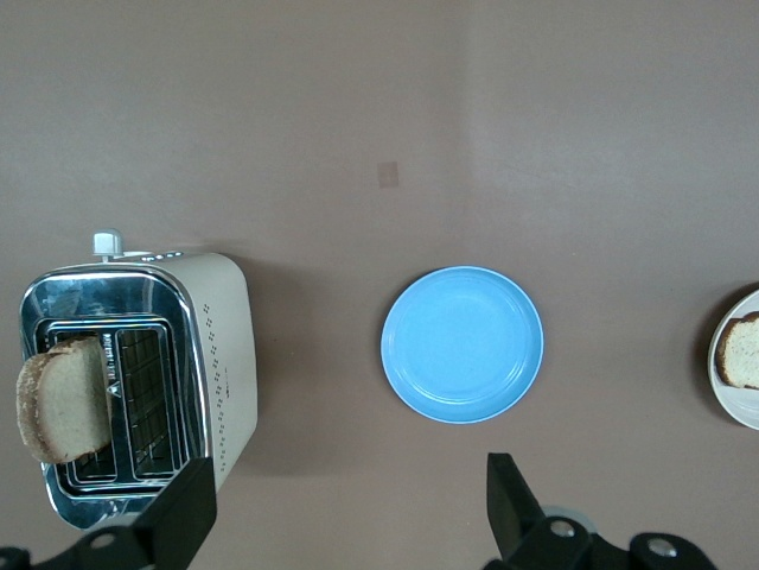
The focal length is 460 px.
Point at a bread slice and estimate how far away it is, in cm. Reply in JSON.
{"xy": [59, 398], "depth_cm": 37.1}
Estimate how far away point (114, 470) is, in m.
0.41
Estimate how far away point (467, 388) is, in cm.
58.2
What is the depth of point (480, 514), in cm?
62.0
